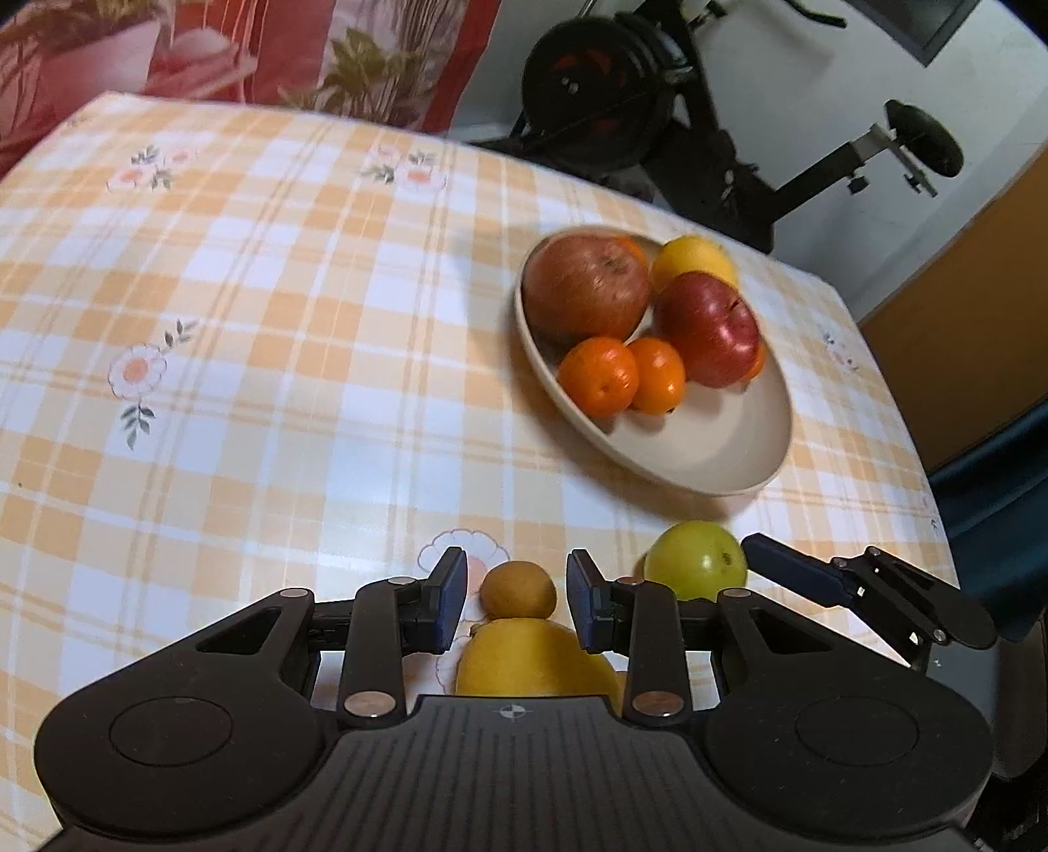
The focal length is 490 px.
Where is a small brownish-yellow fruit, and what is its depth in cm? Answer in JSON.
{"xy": [518, 590], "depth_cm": 17.3}
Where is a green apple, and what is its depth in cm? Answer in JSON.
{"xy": [696, 557], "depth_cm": 19.0}
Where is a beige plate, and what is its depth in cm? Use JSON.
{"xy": [726, 442], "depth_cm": 28.1}
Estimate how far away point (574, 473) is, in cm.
23.5
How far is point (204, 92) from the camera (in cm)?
38.0
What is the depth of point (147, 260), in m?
0.20
